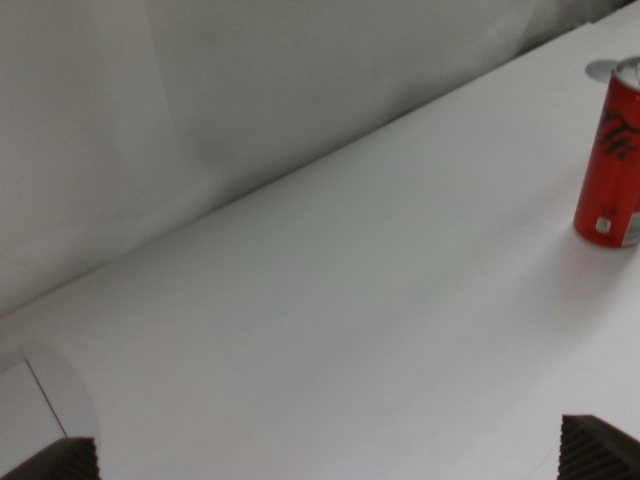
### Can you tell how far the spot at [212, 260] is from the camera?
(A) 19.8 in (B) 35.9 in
A

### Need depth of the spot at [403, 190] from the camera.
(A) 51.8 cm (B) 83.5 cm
A

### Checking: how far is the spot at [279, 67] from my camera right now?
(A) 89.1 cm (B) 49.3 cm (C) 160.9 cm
B

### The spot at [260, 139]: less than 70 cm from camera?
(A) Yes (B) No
A

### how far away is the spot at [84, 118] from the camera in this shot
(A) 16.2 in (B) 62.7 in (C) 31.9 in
A

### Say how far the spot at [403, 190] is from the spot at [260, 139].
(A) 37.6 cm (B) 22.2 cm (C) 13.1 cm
C

